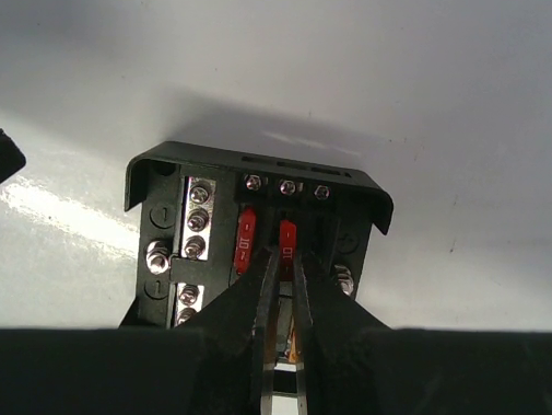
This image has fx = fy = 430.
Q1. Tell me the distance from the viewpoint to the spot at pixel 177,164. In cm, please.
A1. around 15.0 centimetres

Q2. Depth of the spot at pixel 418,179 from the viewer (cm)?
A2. around 17.3 centimetres

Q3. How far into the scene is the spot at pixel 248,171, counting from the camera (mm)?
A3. around 143 millimetres

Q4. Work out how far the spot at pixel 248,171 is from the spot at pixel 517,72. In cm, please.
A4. around 11.1 centimetres

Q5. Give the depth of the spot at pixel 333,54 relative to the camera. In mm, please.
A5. around 160 millimetres

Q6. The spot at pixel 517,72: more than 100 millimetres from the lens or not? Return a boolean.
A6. true

